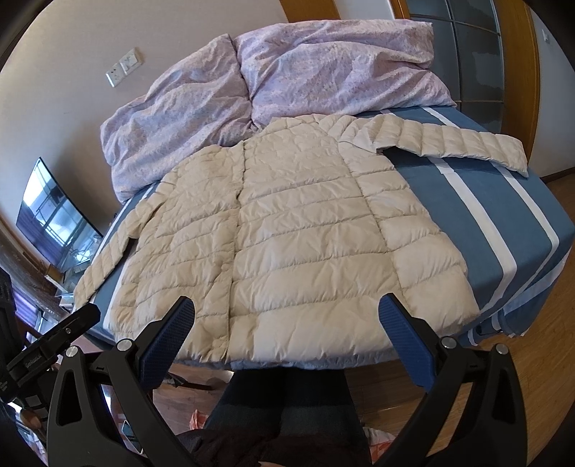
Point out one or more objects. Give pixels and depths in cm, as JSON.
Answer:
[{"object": "bed", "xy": [467, 215], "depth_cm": 22.3}]

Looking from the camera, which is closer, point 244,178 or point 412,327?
point 412,327

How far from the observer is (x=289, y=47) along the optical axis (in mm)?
438

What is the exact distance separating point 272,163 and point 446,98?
544 mm

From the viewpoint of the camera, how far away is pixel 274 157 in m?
0.44

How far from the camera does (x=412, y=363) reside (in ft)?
0.22

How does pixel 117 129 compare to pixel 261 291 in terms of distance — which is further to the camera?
pixel 117 129

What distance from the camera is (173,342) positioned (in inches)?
3.23

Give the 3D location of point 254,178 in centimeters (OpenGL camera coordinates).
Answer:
(-5.9, 10.0, -39.2)

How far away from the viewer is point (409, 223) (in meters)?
0.22

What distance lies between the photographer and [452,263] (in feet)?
0.54

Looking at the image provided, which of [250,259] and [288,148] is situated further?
[288,148]

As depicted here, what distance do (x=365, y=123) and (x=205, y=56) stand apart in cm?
50.2

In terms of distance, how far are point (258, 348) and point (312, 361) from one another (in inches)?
2.11

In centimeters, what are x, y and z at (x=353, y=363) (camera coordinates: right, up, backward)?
(6.4, -12.4, -17.8)

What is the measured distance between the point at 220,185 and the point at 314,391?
440 mm

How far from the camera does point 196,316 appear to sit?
0.23 m

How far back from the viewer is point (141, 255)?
0.36m
